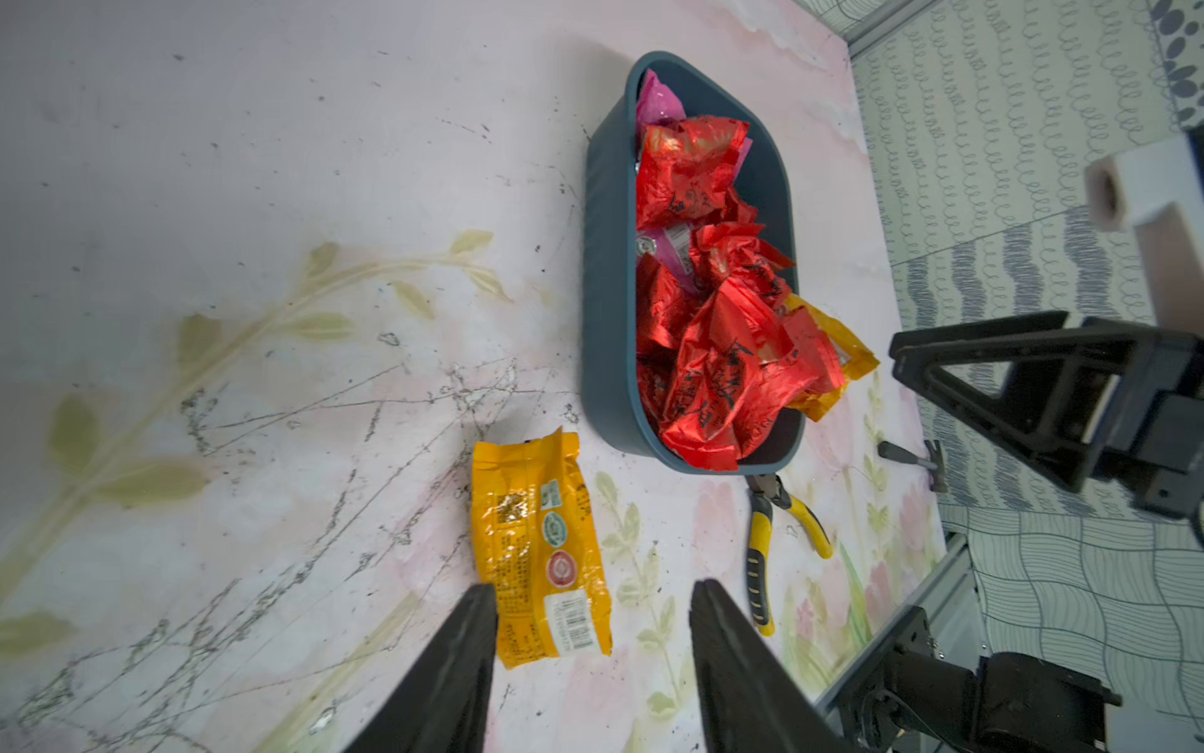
The yellow tea bag at (540, 546) is approximately 5.8cm in width.
Of the two, the yellow-orange packet at (846, 352) and the pliers at (763, 560), the one nearest the camera is the yellow-orange packet.
